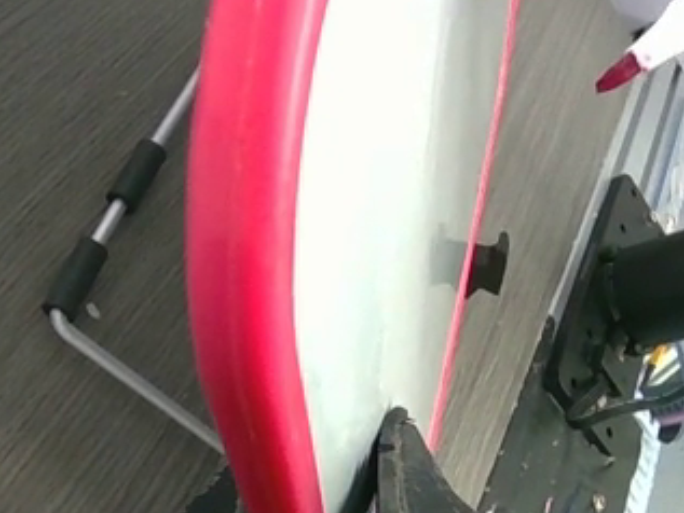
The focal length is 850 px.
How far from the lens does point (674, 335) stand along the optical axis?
1.575ft

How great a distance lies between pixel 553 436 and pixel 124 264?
25.7cm

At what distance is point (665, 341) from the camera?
486mm

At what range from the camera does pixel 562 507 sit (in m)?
0.423

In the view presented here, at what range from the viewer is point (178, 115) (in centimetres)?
31.5

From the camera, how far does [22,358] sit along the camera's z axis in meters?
0.246

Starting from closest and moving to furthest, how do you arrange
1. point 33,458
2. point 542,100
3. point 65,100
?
point 33,458 → point 65,100 → point 542,100

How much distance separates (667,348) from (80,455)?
1.394 ft

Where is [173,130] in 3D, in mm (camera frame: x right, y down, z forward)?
(-61, -45, 314)

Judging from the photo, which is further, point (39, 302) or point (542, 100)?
point (542, 100)

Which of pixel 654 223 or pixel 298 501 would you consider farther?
pixel 654 223

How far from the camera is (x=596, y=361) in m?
0.469

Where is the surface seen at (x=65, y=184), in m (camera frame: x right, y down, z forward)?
(-0.089, -0.023, 0.274)

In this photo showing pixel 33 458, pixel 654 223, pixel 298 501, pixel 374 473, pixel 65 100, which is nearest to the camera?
pixel 298 501

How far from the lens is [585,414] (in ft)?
1.482

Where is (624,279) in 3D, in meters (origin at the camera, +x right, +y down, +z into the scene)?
(0.162, 0.013, 0.488)

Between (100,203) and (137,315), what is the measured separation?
0.039 m

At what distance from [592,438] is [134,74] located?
0.307m

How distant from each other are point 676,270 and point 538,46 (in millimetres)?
176

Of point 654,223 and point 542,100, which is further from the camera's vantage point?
point 654,223

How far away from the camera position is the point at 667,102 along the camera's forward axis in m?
0.692

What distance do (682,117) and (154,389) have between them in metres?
0.571

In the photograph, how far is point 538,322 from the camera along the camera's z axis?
458 mm
